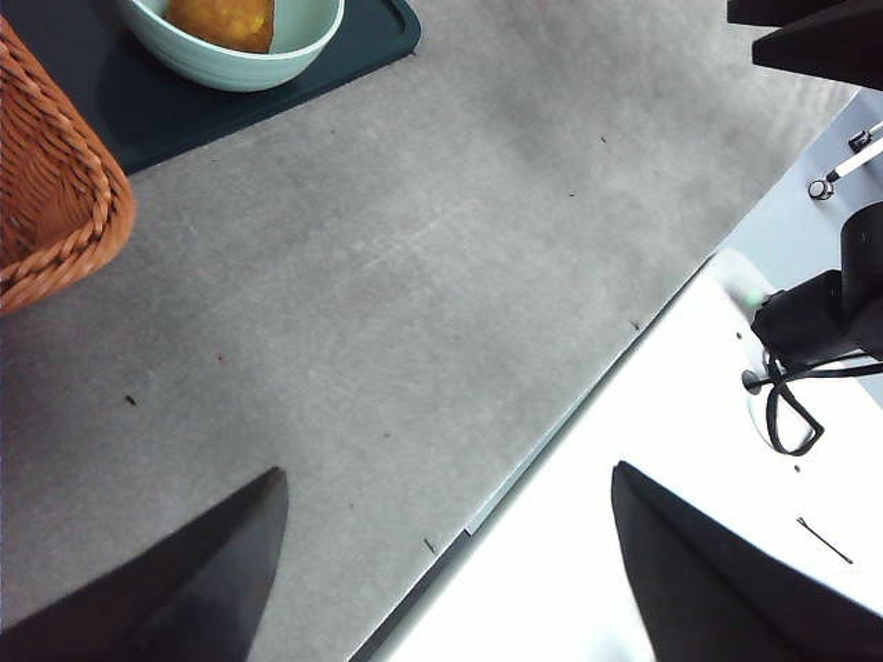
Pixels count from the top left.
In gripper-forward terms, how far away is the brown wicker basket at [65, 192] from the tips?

15.5cm ahead.

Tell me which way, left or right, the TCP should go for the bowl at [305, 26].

Left, judging by the image.

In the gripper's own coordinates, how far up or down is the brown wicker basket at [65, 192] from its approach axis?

The gripper's vertical error to the brown wicker basket at [65, 192], expressed in its own frame, is 3.4cm up.

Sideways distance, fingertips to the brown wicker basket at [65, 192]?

15.9cm left to line up with the brown wicker basket at [65, 192].

